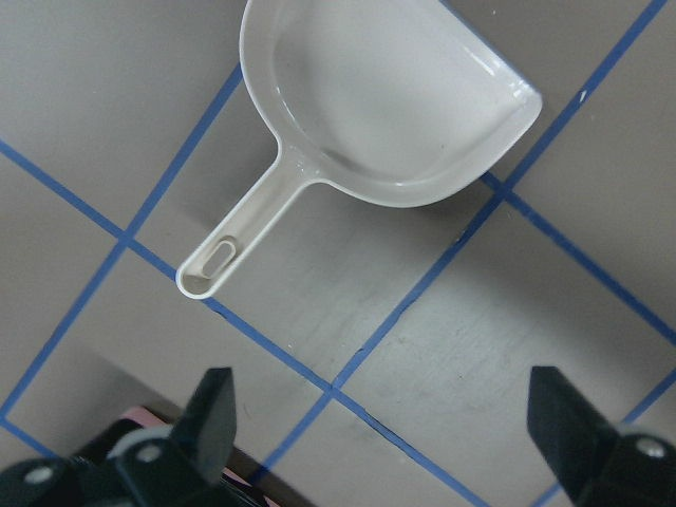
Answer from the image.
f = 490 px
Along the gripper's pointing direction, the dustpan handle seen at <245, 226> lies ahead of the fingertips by twenty-two centimetres.
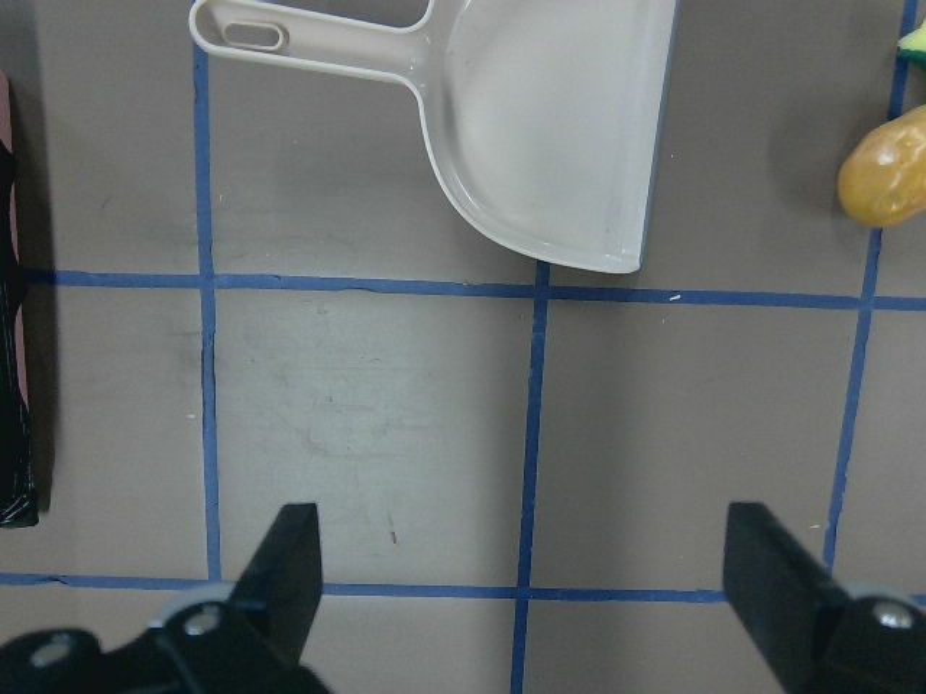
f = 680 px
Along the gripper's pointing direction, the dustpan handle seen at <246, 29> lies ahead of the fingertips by twenty-six centimetres.
